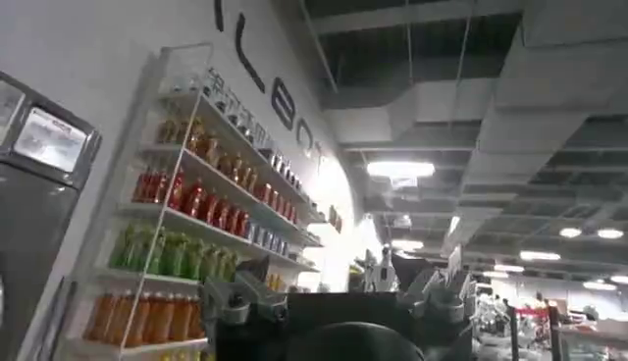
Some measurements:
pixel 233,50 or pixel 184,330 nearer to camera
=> pixel 184,330
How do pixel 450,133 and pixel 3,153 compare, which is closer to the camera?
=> pixel 3,153
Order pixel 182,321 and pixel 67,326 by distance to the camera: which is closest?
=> pixel 67,326
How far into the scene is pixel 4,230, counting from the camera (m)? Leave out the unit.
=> 0.55
